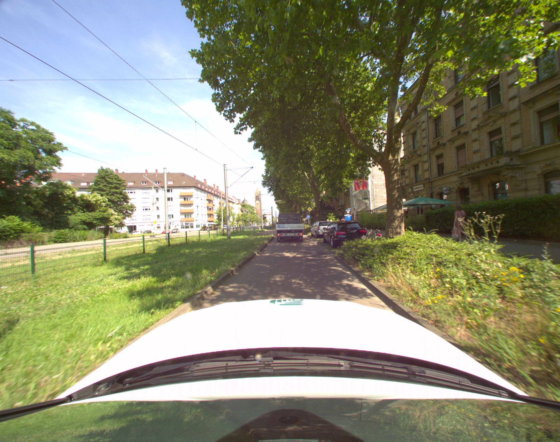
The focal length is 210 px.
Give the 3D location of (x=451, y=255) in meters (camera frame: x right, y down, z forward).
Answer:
(3.85, 0.81, 4.81)

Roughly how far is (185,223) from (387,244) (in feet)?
244

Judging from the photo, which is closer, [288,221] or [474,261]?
[474,261]

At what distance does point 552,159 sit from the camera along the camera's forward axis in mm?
12345

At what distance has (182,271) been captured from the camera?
272 inches

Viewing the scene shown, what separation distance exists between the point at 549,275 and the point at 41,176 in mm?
47317

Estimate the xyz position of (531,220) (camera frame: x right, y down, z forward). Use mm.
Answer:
(9813, 34, 8311)

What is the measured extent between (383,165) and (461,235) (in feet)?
20.8

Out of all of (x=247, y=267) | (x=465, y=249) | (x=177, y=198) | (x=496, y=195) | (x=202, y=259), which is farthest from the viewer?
(x=177, y=198)

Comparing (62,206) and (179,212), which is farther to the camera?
(179,212)

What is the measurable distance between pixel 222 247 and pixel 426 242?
436 inches

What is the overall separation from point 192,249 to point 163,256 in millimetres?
2436

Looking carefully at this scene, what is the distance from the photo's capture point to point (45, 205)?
109 ft

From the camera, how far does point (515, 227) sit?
884cm

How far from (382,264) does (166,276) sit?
6.17 m

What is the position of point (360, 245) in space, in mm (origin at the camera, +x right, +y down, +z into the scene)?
(2667, 874, 7266)

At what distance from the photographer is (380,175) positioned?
133 ft

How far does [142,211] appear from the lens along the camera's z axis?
68.7m

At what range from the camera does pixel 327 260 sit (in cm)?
817

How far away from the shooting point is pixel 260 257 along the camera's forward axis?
31.2ft

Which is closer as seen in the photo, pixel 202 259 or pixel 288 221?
pixel 202 259

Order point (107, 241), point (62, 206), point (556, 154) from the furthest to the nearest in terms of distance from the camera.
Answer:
point (62, 206) > point (556, 154) > point (107, 241)

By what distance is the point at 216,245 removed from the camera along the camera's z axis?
1491cm
